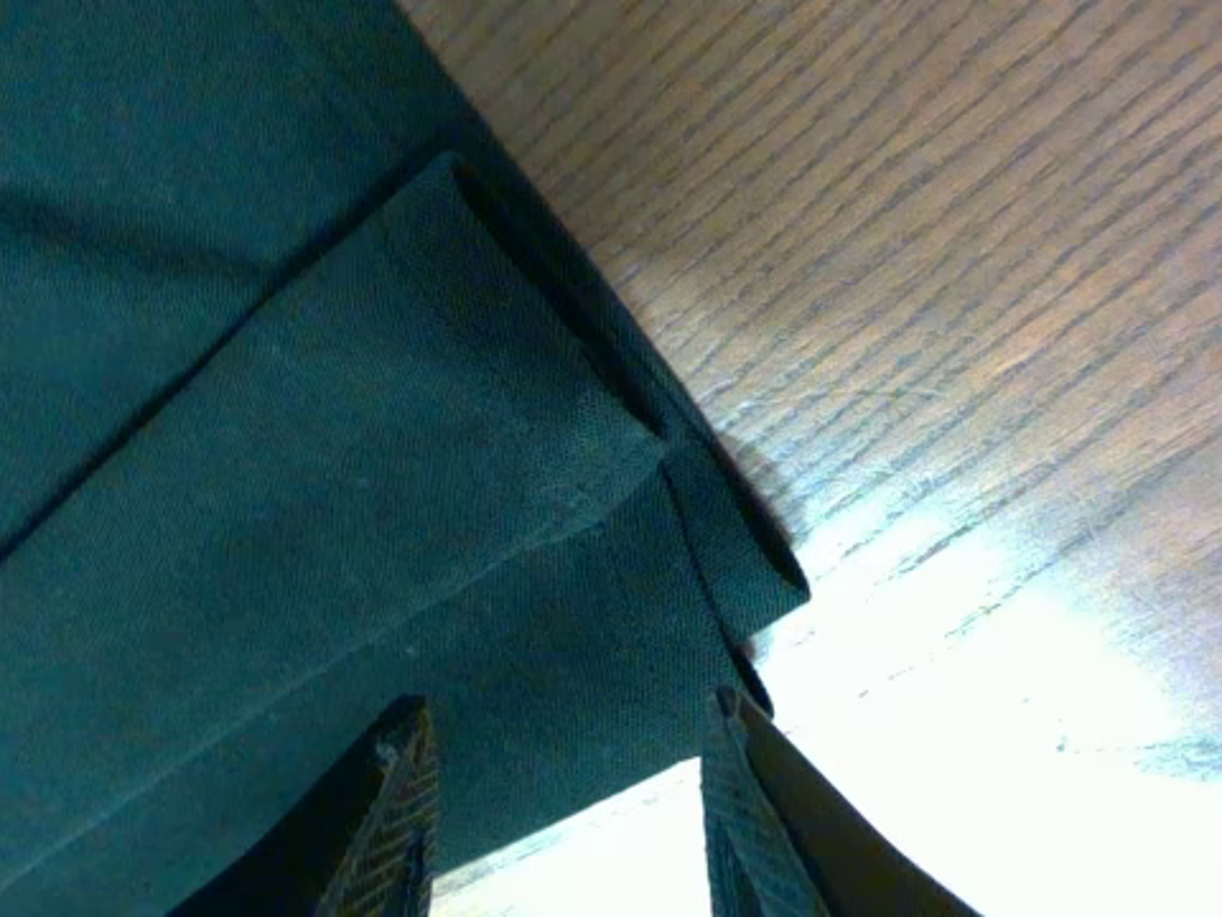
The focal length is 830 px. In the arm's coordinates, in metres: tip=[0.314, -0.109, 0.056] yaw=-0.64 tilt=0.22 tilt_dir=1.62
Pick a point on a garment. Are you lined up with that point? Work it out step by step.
Garment: pixel (240, 457)
Going straight down, the gripper lands at: (614, 545)
Gap right in the picture: about -0.076 m
Gap up in the picture: about 0.015 m
Picture right, in the arm's axes = (cos(yaw), sin(yaw)) = (cos(-0.64), sin(-0.64)) = (0.802, -0.597)
Picture up, in the arm's axes = (-sin(yaw), cos(yaw)) = (0.597, 0.802)
Move = gap right * picture right + gap up * picture up = -0.076 * (0.802, -0.597) + 0.015 * (0.597, 0.802) = (-0.052, 0.057) m
Goal = tip + move = (0.314, -0.109) + (-0.052, 0.057) = (0.262, -0.052) m
Length of the move = sqrt((-0.052)^2 + 0.057^2) = 0.077 m
Lined up (within 0.02 m)? 0.077 >= 0.02, so no
